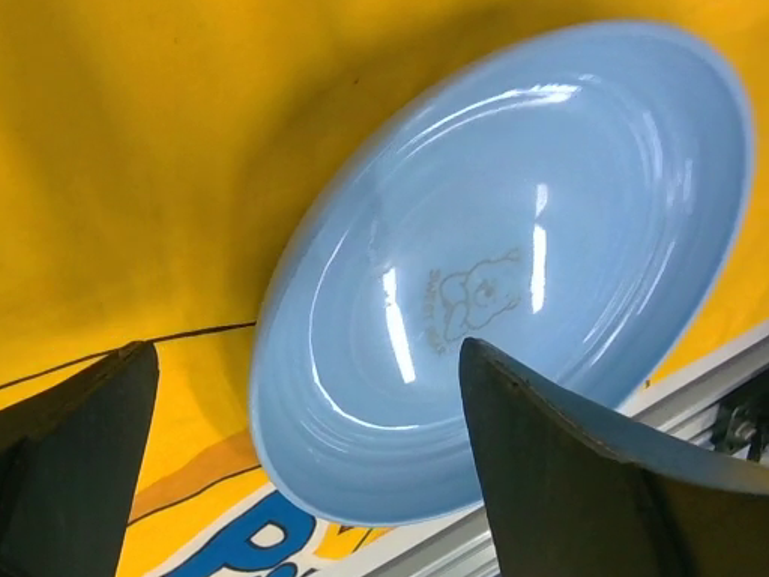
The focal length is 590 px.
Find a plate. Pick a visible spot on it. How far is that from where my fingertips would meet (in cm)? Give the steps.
Where the fingertips would meet: pixel (305, 354), depth ≈ 14.9 cm
Plate: pixel (545, 209), depth ≈ 21.2 cm
Forward = object depth - fingertip depth = 21.2 - 14.9 = 6.3 cm
Right of the fingertips ≈ 8.7 cm
Down from the fingertips ≈ -4.4 cm
Total distance = √(forward² + right² + down²) = √(6.3² + 8.7² + (-4.4)²) = 11.6 cm
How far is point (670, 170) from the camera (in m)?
0.223
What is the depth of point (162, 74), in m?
0.140
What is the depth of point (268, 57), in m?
0.147
